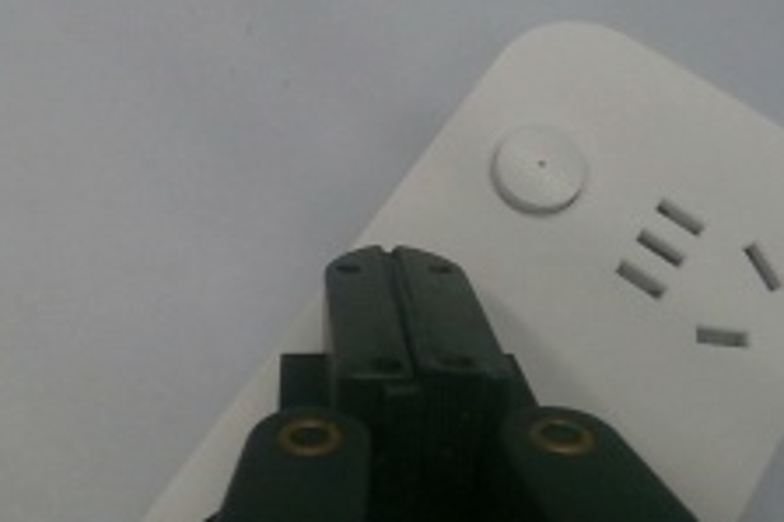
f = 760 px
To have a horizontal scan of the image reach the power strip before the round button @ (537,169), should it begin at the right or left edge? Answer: right
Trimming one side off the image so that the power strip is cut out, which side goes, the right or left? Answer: right
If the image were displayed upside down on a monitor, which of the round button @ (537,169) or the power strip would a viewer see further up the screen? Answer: the power strip
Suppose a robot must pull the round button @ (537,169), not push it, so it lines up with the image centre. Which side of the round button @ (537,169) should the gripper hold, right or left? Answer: left
